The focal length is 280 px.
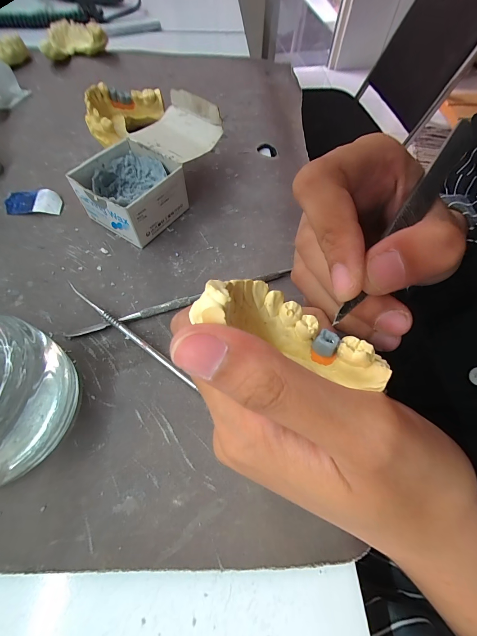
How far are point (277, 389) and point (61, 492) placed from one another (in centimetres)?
12.3

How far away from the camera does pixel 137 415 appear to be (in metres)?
0.144

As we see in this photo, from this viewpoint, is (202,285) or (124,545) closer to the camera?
(124,545)

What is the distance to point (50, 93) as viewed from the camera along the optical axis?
29.0cm

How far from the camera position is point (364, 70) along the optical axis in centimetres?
201.9

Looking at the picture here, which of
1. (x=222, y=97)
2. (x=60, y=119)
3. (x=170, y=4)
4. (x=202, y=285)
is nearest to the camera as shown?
(x=202, y=285)

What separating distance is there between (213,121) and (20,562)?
271 millimetres

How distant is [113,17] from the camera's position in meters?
0.364

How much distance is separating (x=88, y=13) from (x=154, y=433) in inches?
21.60

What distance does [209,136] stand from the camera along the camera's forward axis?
207 mm

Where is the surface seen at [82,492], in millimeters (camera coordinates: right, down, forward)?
(-72, 80, 126)

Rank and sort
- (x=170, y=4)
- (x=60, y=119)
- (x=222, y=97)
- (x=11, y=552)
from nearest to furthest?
(x=11, y=552), (x=60, y=119), (x=222, y=97), (x=170, y=4)

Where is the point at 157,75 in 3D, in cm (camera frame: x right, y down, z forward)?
(-9.2, -27.3, 31.1)

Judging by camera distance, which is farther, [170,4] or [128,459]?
[170,4]

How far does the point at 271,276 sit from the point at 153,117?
0.196 m

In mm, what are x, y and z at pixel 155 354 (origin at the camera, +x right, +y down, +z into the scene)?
(-46, 20, 154)

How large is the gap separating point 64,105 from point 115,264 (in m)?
0.212

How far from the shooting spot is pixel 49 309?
0.560 feet

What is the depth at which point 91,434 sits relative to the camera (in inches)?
5.46

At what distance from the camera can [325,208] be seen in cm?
9.5

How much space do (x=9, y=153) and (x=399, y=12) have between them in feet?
8.700

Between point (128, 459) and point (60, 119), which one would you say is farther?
point (60, 119)

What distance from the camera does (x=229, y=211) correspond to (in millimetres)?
218
